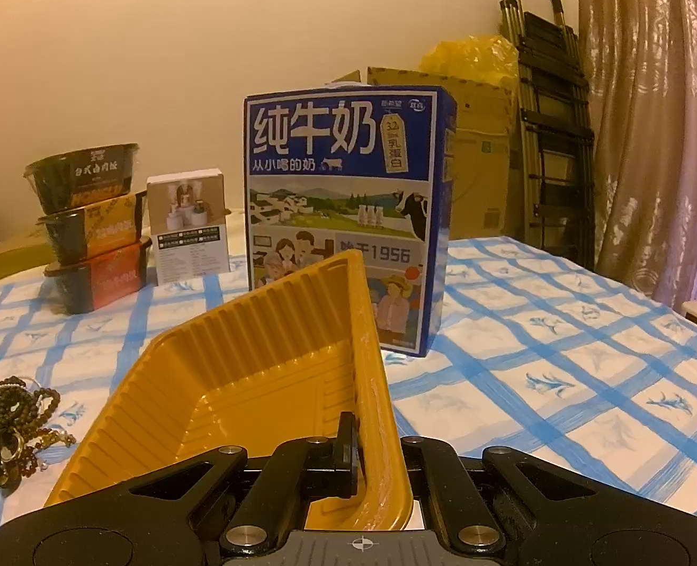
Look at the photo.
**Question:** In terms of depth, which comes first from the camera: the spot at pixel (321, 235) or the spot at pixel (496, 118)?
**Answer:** The spot at pixel (321, 235).

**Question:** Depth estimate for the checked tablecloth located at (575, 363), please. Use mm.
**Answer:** Around 390 mm.

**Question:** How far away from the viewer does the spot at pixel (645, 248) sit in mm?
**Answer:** Around 1298 mm.

